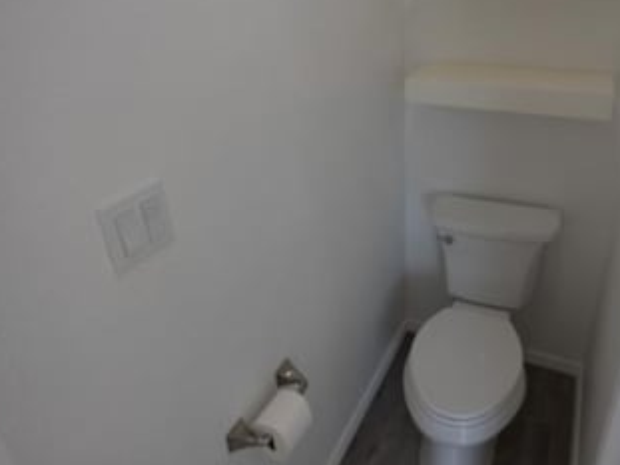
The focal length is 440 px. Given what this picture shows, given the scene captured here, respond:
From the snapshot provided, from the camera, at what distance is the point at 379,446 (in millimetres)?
1642

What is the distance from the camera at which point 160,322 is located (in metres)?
0.80

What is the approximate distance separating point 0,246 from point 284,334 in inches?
26.2

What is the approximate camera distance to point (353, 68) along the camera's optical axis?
3.85 feet

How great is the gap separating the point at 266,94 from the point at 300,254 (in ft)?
1.33

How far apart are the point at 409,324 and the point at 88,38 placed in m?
1.74

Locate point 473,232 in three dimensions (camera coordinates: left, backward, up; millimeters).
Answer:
(-574, -1449, 5)

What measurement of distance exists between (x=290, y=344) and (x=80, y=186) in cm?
68

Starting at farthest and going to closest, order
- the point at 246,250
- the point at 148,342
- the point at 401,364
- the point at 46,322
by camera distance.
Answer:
the point at 401,364
the point at 246,250
the point at 148,342
the point at 46,322

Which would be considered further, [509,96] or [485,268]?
[485,268]

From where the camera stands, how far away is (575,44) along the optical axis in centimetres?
119

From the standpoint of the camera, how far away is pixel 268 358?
3.57ft

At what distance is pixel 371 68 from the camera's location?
1271 millimetres

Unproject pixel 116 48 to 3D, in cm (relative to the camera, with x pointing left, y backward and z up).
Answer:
(25, -63, 25)

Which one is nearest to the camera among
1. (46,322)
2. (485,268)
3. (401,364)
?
(46,322)

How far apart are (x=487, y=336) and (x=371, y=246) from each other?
1.59ft

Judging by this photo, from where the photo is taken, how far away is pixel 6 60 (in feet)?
1.75

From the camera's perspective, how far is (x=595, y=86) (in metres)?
1.11

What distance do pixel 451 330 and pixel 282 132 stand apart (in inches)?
36.2

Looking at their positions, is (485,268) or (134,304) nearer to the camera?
(134,304)

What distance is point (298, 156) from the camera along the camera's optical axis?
1.03 meters

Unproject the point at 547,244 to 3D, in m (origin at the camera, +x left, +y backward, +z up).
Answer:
(-0.83, -1.42, -0.04)

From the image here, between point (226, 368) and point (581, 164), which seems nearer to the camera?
point (226, 368)
